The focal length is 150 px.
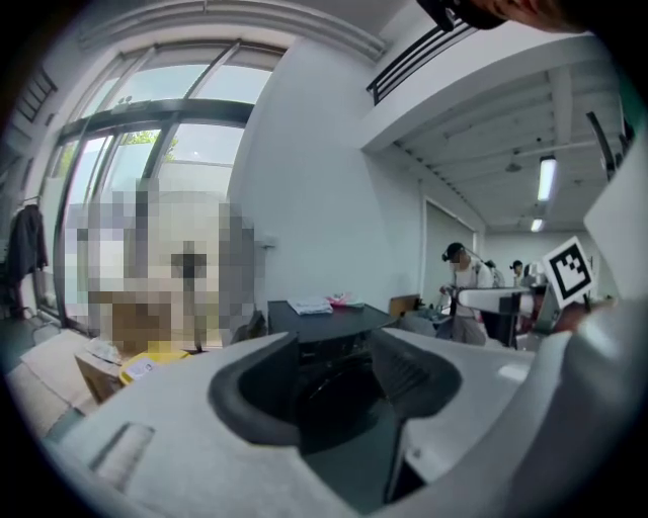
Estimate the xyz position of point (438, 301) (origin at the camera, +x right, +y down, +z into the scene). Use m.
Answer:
(2.125, 0.898, 2.572)

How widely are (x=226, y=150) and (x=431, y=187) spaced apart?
9.196 ft

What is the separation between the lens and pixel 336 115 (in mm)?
1309

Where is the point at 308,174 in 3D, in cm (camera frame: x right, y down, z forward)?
(-19.1, -70.9, 122.0)

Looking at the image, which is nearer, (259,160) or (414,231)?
(259,160)

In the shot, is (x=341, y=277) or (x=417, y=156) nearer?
(x=341, y=277)

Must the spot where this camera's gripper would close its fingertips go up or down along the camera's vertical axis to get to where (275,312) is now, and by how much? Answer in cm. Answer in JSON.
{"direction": "down", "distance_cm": 23.0}

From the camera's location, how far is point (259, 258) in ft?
3.522

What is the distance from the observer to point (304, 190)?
121.2 cm

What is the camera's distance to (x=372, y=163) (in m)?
1.520

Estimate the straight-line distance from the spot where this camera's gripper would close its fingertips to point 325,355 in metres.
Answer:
0.501

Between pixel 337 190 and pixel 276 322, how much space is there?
1.194m

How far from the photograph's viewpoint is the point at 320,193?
50.13 inches

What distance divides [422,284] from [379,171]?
5.213ft

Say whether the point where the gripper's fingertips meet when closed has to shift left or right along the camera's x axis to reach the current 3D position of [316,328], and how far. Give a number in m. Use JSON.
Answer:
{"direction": "left", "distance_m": 0.066}

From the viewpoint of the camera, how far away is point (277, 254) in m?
1.142

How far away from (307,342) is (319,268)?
0.834 m

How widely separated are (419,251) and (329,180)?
1.513 metres

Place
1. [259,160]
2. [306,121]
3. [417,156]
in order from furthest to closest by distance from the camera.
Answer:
1. [417,156]
2. [306,121]
3. [259,160]

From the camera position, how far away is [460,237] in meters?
2.968

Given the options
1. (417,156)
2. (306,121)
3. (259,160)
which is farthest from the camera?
(417,156)

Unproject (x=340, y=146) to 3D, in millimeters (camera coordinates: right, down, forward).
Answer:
(102, -1113, 1343)

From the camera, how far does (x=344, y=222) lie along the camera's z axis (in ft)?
4.553

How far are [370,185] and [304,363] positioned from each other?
5.315ft

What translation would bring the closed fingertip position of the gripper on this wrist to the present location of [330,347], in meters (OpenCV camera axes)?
(-0.008, 0.281, 0.401)

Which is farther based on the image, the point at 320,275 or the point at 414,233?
the point at 414,233

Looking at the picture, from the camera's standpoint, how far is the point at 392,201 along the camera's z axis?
5.454 feet
